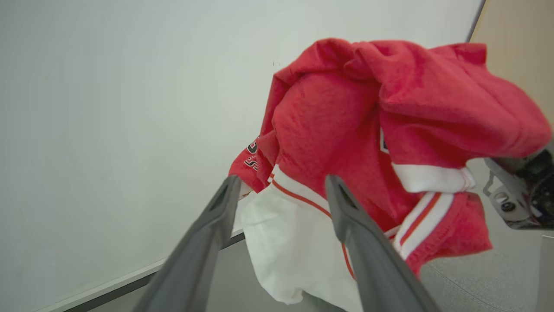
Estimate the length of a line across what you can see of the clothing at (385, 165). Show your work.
Physical size ≈ 14.2 cm
Edges: (324, 39), (432, 260)
Apparent size = √((432 − 324)² + (260 − 39)²) = 246 px
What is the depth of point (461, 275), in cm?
34.9
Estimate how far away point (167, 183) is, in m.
0.49
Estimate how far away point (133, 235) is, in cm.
49.2
